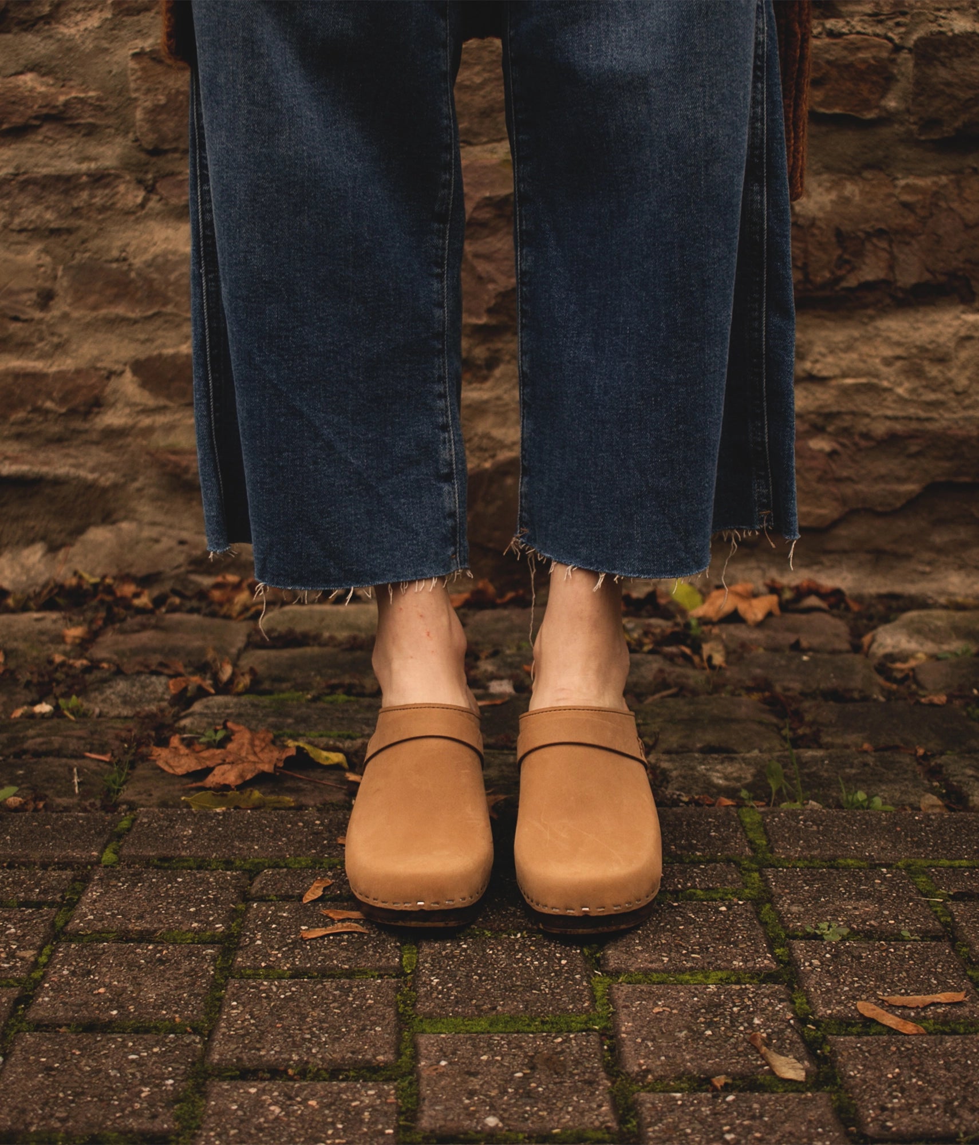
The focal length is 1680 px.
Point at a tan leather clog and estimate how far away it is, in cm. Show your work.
Location: (584, 821)
Endpoints: (575, 709), (595, 931)
Span in the image = √((595 - 575)² + (931 - 709)²) = 223 px
Physical span ≈ 16.0 cm
Depth = focal length × physical span / span in the image = 1680 × 16.0 / 223 = 120.5 cm
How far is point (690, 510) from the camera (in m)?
1.237
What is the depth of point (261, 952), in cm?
116.3
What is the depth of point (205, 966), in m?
1.147
